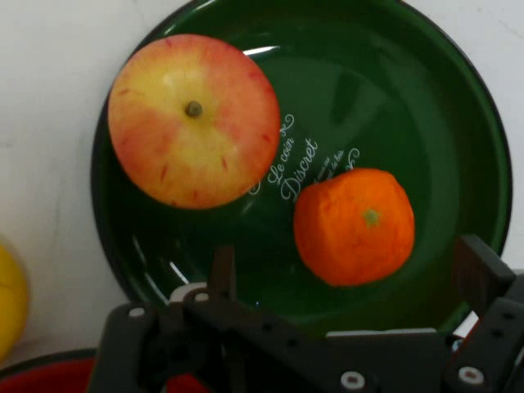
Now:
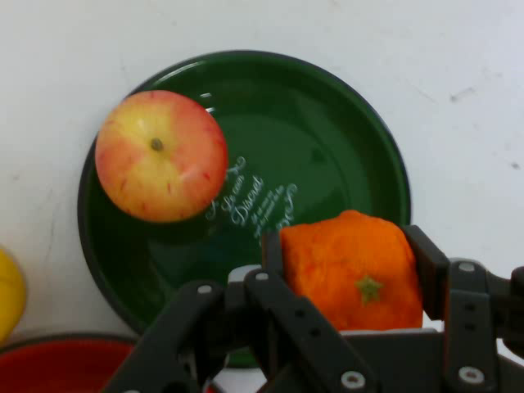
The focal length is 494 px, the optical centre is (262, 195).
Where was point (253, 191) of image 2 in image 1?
[306, 158]
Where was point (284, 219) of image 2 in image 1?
hidden
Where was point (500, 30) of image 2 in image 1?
out of view
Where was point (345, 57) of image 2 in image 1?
out of view
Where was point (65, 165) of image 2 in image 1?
[69, 128]
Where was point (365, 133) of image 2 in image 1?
[453, 81]
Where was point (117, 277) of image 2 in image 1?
[143, 273]
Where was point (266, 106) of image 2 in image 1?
[321, 47]
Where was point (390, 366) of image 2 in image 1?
on the gripper
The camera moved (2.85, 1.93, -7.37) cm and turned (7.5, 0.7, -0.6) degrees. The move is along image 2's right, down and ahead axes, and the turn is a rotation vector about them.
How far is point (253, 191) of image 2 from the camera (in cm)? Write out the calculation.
In image 1: (306, 158)
Lens distortion: small
Corrected for the turn = (306, 158) rotated by (-7.5, -0.7, 0.6) degrees = (300, 223)
Disparity in x = 300 - 253 = 47 px
Pixels from centre = 300 - 262 = 38 px
Depth = (focal length × move right - pixels from centre × move ahead) / disparity = (494 × 2.85 - 38 × (-7.37)) / 47 = (1407.9 - (-280.06)) / 47 = 1687.96 / 47 = 35.9 cm
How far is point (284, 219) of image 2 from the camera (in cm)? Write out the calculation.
In image 1: hidden, so can't triangulate
Estimated depth ≈ 35.7 cm
